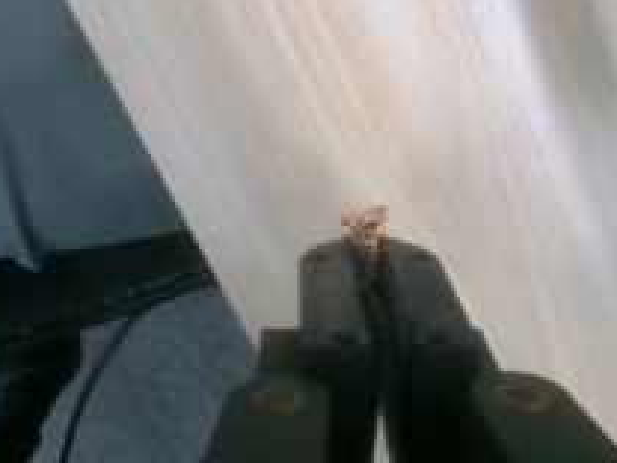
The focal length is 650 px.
### Who's closer to the camera, point (31, 78) or point (226, 232)?
A: point (226, 232) B: point (31, 78)
A

### From where this photo was taken, how far away is point (490, 84)?
A: 7.9 cm B: 4.2 cm C: 15.1 cm
C

### How far does point (597, 34) lie from the point of view of this shot?
A: 9.5 cm B: 14.7 cm
B

### What's the range from the camera to point (179, 363)?
A: 20.1 cm B: 32.6 cm C: 53.0 cm D: 86.1 cm
D

### Compute the depth of point (538, 111) in camera coordinates.
A: 8.0 cm B: 15.2 cm C: 29.0 cm D: 55.1 cm
B

### Looking at this photo, what's the depth of point (422, 161)?
A: 24.3 cm B: 37.6 cm C: 15.7 cm
C

